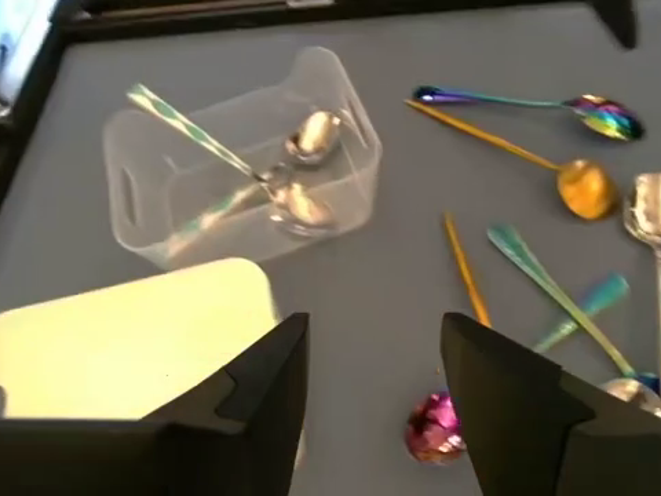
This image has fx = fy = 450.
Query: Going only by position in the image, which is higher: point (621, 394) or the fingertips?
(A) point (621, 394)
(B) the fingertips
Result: B
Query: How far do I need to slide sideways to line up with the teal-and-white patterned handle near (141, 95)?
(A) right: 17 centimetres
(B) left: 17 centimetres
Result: B
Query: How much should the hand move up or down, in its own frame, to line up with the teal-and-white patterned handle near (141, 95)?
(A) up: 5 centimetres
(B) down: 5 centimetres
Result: A
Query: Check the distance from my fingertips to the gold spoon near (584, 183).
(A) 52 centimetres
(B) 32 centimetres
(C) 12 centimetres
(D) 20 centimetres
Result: B
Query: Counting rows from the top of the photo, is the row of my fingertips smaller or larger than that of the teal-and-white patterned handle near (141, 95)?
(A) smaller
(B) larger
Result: B
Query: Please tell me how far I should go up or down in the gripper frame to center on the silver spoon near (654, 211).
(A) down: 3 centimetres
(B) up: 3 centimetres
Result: A
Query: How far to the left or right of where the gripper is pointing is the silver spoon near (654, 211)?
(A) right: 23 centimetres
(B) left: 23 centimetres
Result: A
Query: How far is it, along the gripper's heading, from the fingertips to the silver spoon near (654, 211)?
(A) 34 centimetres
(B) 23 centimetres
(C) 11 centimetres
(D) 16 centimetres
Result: B
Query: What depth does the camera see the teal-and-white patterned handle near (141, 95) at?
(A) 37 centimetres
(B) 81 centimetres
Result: A
